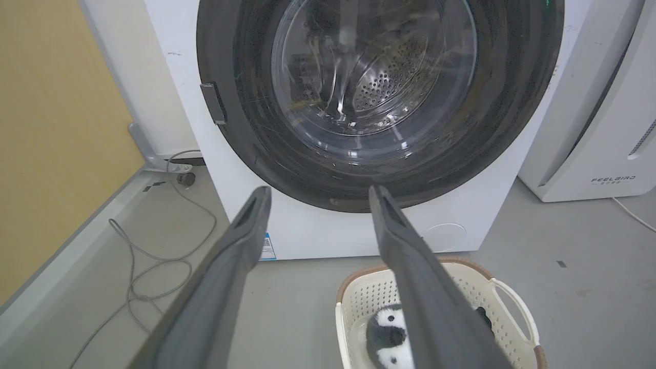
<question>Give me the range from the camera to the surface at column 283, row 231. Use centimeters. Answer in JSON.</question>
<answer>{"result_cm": 58.9}</answer>
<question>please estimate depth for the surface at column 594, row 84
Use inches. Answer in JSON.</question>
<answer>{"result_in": 22.5}</answer>
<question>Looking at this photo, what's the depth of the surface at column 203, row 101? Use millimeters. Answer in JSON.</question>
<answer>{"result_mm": 397}</answer>
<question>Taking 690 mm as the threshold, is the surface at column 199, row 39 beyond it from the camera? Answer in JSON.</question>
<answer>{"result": false}</answer>
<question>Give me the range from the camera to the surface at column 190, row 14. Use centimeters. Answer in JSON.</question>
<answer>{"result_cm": 32.9}</answer>
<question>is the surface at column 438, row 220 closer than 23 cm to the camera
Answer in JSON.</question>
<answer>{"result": false}</answer>
